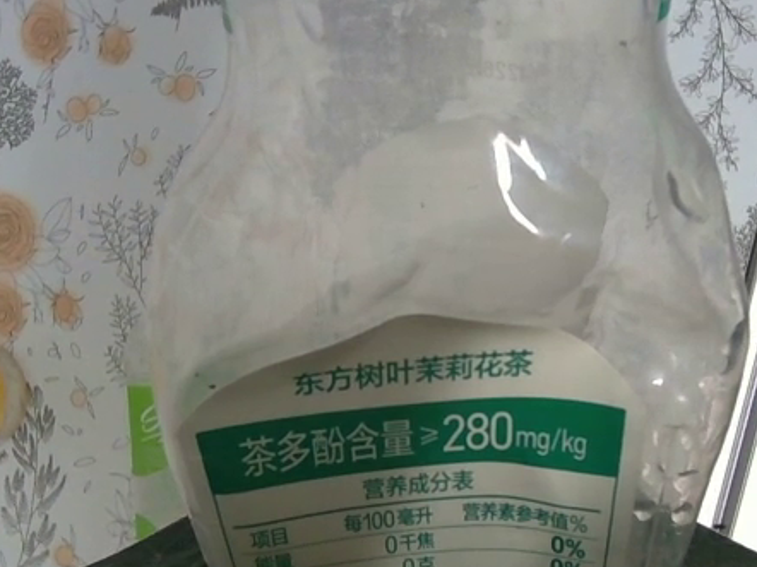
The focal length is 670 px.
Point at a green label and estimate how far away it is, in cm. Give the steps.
Position in the image: (554, 434)
Opposite edges: (201, 453), (622, 433)
Span in pixels = √((622 - 201)² + (453 - 433)²) = 421 px
Real span ≈ 4.0 cm
Distance = focal length × real span / span in pixels = 670 × 4.0 / 421 = 6.4 cm
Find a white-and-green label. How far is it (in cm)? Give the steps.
Position in the image: (420, 480)
Opposite edges: (220, 549), (613, 549)
Span in pixels = 613 - 220 = 393 px
Real span ≈ 4.1 cm
Distance = focal length × real span / span in pixels = 670 × 4.1 / 393 = 7.0 cm
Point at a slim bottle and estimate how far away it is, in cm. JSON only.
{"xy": [507, 411], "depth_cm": 6.3}
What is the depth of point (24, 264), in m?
0.36
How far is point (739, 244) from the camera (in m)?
0.31
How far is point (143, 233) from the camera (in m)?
0.35
